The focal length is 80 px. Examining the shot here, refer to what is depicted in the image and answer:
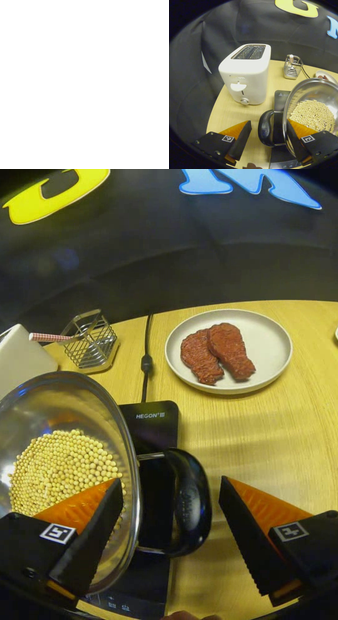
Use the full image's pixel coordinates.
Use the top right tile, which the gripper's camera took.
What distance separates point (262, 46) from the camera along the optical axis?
0.261m

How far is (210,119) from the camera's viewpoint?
0.794ft

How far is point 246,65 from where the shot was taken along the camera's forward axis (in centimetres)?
15.6

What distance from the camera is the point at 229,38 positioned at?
1.427ft

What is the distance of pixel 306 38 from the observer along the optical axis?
0.317 meters

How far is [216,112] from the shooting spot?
0.865 feet

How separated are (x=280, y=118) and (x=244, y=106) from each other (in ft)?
0.486

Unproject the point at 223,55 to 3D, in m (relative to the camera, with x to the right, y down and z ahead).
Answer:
(-0.263, -0.271, 0.561)

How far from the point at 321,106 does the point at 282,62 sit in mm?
425

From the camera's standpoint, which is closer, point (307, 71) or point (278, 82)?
point (278, 82)

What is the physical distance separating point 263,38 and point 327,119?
1.941ft

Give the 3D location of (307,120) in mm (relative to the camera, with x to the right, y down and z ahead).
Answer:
(151, 121, 152)

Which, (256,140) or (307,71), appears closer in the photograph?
(256,140)

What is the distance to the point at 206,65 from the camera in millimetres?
651

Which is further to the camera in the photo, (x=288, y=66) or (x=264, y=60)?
(x=288, y=66)

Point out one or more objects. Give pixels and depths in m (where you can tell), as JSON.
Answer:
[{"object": "white toaster", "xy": [245, 72], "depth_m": 0.150}, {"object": "wire basket", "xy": [293, 68]}, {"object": "steel pot", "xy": [320, 90], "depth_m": 0.180}, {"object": "black induction cooktop", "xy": [280, 97], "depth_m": 0.238}]

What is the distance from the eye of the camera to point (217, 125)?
0.222m

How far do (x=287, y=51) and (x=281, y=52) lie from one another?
4.6cm
